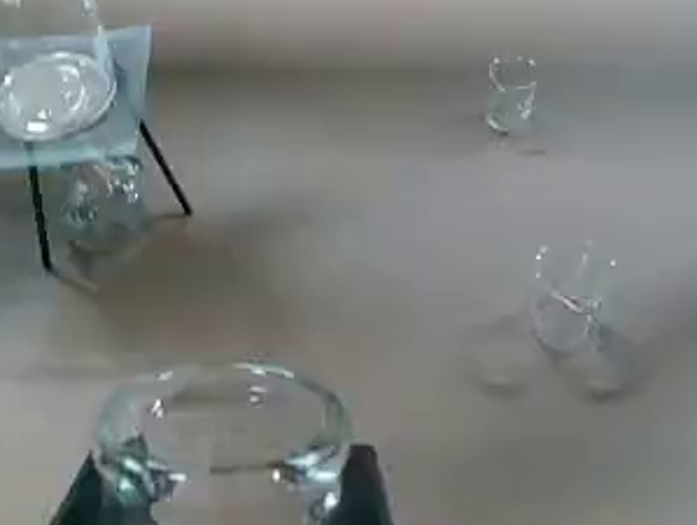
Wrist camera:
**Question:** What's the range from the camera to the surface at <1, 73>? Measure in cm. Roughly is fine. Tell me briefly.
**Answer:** The surface at <1, 73> sits 53 centimetres from the camera.

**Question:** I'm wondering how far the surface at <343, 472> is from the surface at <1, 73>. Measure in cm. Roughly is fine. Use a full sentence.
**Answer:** The segment joining the surface at <1, 73> and the surface at <343, 472> has a length of 47 centimetres.

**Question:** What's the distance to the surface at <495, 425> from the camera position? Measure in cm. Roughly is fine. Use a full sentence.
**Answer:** From where the picture was taken, the surface at <495, 425> is about 57 centimetres away.

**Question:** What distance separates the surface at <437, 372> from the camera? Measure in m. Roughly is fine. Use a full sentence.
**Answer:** From where the picture was taken, the surface at <437, 372> is about 0.60 metres away.

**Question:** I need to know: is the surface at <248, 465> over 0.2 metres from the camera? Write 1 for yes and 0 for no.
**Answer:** 0

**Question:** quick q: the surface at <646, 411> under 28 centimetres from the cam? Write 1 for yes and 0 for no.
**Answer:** 0

